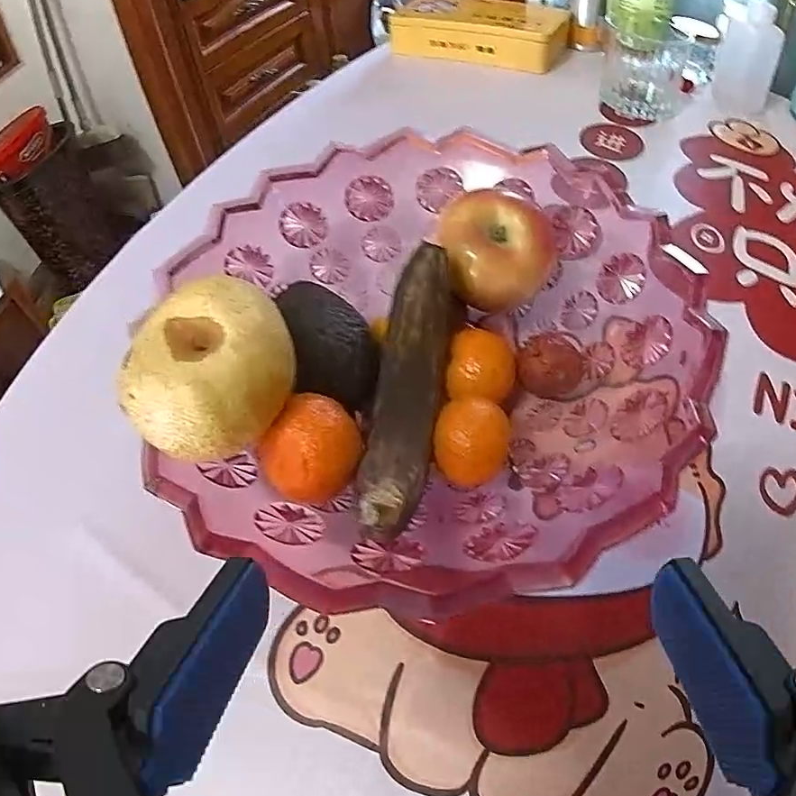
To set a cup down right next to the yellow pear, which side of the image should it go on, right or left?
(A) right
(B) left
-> B
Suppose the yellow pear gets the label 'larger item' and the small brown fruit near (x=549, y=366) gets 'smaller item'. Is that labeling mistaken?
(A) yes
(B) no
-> B
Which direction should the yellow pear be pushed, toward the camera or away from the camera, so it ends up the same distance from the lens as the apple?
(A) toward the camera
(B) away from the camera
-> B
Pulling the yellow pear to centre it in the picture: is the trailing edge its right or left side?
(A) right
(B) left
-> B
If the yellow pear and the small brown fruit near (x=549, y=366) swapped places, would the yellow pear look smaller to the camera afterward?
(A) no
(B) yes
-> B
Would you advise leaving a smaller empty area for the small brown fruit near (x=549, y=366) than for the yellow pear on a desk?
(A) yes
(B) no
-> A
